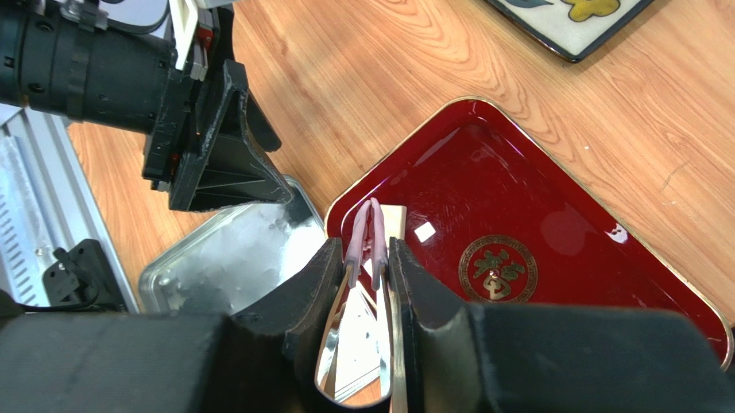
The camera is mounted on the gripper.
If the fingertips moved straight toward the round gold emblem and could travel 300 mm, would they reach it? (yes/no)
yes
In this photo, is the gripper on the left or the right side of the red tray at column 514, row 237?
left
